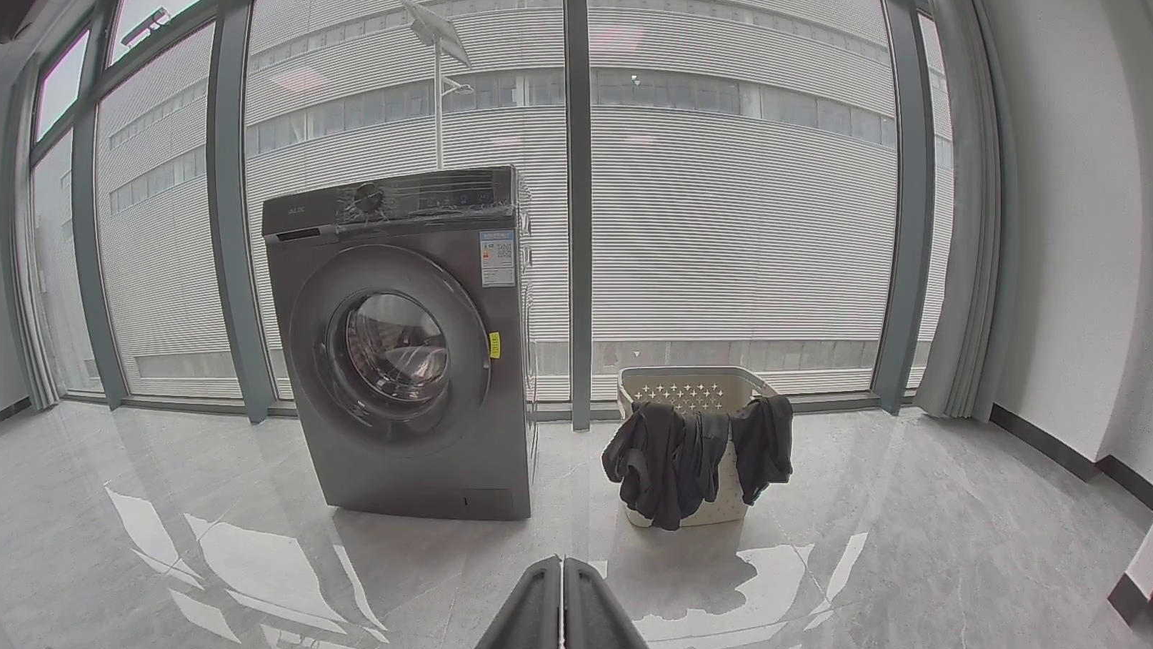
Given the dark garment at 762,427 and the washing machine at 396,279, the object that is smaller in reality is the dark garment.
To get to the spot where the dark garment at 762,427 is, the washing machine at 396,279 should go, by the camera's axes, 781 mm right, 314 mm down and 22 mm forward.
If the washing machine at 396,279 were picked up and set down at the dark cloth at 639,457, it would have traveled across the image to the right.
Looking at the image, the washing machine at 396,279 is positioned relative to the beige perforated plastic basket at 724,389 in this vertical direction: up.
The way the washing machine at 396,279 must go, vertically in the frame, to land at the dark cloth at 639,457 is down.
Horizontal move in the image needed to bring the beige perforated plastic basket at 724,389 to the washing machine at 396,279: left.
